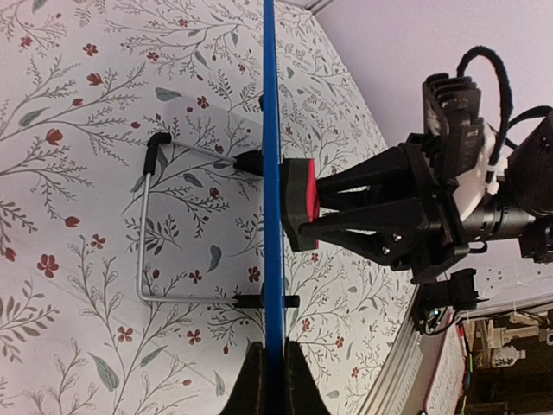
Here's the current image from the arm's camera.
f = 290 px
**How far does point <484, 394> lie from the point of view of this shot?
A: 3.734 meters
B: 2.623 meters**
B

**How much distance lies between point <432, 195> and point <378, 93>, point to point?
A: 0.346 meters
B: 0.626 meters
C: 0.191 meters
D: 1.133 meters**
B

**Estimate the camera's range to point <432, 195>.
A: 0.169 meters
B: 0.293 meters**
A

**Camera-to-point <365, 31> range?
A: 0.301 meters
B: 1.410 meters
C: 0.651 meters**
C

